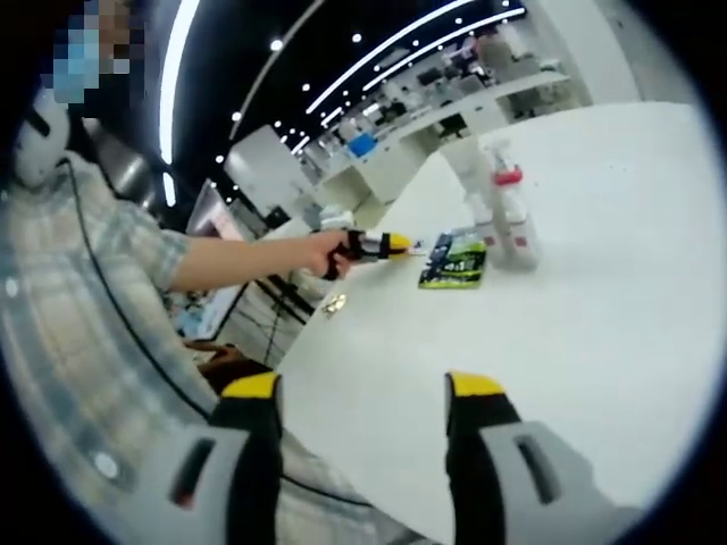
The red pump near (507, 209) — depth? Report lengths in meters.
About 0.24 m

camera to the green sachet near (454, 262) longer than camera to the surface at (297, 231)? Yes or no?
No

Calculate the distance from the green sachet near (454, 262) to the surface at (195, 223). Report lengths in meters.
About 0.73 m

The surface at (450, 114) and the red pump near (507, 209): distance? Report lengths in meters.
About 2.32 m

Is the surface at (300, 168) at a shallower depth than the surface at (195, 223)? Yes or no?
No

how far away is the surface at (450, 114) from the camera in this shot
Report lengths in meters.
About 1.88 m

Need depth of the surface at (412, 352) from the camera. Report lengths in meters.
About 0.31 m

